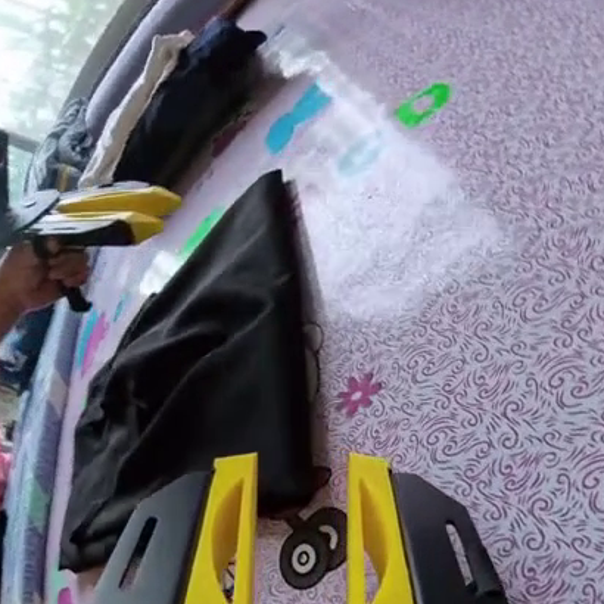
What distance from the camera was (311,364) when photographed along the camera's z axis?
0.868 feet

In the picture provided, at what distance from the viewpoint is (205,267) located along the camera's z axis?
0.428 metres

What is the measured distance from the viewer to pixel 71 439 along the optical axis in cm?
71.6

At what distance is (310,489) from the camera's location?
0.209 m

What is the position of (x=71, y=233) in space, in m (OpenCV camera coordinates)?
(-0.180, -0.066, 0.313)

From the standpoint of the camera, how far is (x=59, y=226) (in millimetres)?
320

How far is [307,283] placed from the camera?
30.7 cm

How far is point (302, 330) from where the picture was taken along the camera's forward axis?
28.6 cm

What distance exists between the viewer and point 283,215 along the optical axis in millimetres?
371

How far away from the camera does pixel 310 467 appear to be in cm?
21.8
